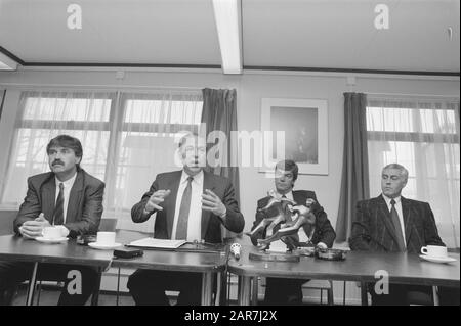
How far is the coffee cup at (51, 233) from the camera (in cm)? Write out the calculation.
Edges: (42, 232), (61, 232)
Physical span parallel to the image plane ≈ 7.9 cm
Span in the image = 61 - 42 = 19 px
Focal length ≈ 310 px
Depth = focal length × physical span / span in the image = 310 × 7.9 / 19 = 128.9 cm
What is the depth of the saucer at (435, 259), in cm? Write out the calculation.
Edges: (419, 257), (456, 260)
Physical span parallel to the image plane ≈ 13.4 cm
Span in the image = √((456 - 419)² + (260 - 257)²) = 37 px
Depth = focal length × physical span / span in the image = 310 × 13.4 / 37 = 112.3 cm
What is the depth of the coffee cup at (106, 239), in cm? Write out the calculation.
Edges: (96, 238), (115, 238)
Physical span parallel to the image plane ≈ 7.2 cm
Span in the image = 115 - 96 = 19 px
Depth = focal length × physical span / span in the image = 310 × 7.2 / 19 = 117.5 cm
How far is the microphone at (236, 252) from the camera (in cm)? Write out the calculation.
Edges: (236, 242), (235, 259)
Physical span parallel to the image plane ≈ 6.1 cm
Span in the image = √((236 - 235)² + (259 - 242)²) = 17 px
Depth = focal length × physical span / span in the image = 310 × 6.1 / 17 = 111.2 cm
